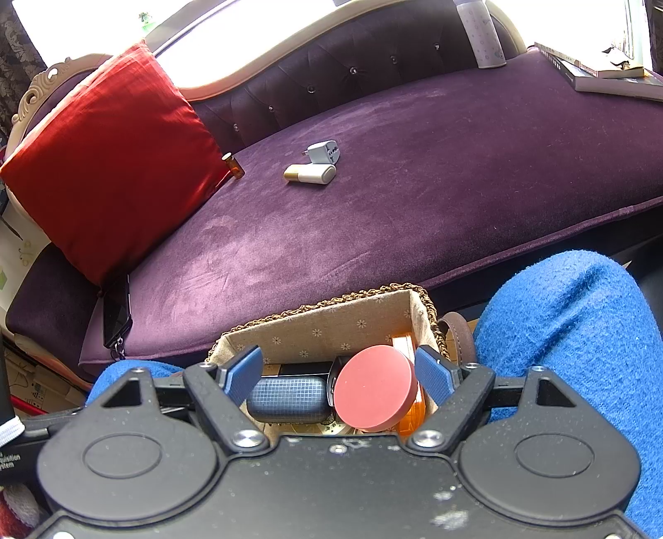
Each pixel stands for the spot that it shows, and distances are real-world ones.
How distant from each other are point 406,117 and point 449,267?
292 millimetres

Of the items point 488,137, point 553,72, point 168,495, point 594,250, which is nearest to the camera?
point 168,495

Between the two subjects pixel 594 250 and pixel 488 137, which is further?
pixel 488 137

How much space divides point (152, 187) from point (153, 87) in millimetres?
198

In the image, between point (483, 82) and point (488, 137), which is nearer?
point (488, 137)

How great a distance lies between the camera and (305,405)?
273 millimetres

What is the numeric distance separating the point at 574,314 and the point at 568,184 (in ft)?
0.754

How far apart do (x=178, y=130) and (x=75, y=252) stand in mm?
317

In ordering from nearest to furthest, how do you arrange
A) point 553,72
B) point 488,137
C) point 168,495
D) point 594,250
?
point 168,495, point 594,250, point 488,137, point 553,72

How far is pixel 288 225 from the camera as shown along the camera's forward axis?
377mm

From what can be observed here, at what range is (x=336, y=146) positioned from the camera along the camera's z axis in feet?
1.394

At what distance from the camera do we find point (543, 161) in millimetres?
276

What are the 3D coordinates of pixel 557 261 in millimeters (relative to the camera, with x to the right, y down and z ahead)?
(117, -9, 137)

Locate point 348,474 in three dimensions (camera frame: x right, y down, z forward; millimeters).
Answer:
(1, 36, 48)

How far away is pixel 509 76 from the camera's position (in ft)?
1.353

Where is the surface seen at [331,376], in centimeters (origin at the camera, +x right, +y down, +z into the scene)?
(-0.8, 9.5, 28.9)

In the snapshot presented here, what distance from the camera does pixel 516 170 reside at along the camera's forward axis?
0.285 metres

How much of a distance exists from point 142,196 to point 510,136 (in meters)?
0.598

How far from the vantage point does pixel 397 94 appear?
19.91 inches

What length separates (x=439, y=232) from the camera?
283 millimetres

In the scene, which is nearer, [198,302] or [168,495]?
[168,495]

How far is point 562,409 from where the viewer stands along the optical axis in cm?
5.8

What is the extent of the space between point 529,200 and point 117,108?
0.643 m
